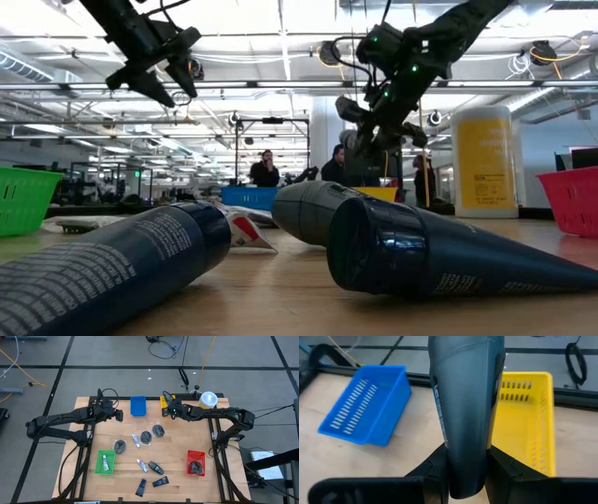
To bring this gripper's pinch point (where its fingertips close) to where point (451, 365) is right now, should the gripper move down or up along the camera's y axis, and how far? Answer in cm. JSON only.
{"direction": "up", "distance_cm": 4.2}

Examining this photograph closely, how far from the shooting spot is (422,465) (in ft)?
0.23

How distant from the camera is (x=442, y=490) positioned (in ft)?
0.20

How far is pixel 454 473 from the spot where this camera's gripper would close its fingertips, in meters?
0.04

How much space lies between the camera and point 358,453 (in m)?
0.28

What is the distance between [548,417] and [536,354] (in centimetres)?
145.0

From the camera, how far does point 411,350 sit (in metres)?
1.87

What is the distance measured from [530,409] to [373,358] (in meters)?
2.29

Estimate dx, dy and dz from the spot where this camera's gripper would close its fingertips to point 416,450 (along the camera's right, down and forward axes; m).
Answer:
(-0.065, 0.030, 0.142)

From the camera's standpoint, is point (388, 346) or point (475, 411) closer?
point (475, 411)

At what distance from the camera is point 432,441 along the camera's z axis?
251 millimetres

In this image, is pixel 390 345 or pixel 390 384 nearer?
pixel 390 384

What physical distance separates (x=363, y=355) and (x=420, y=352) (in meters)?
0.94

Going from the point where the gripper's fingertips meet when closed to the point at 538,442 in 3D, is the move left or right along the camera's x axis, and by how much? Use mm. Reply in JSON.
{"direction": "right", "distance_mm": 97}

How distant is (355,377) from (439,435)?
0.21m

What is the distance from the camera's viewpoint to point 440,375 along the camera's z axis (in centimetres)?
6.8

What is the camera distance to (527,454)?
0.651ft

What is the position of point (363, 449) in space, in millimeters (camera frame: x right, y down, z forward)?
(-159, 53, 279)

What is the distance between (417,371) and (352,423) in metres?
1.48

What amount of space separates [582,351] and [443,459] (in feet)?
5.39

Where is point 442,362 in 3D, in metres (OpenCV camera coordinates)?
(-0.003, -0.026, 0.066)

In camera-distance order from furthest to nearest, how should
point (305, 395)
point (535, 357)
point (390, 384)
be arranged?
point (535, 357) > point (305, 395) > point (390, 384)

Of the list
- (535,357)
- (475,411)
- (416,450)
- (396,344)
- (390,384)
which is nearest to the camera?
(475,411)

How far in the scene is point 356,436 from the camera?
295 millimetres

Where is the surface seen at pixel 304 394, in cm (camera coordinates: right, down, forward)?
(-41.1, -7.5, 42.4)

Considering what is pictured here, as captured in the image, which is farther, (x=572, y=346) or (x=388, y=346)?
(x=388, y=346)

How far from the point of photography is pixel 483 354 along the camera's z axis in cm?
6.1
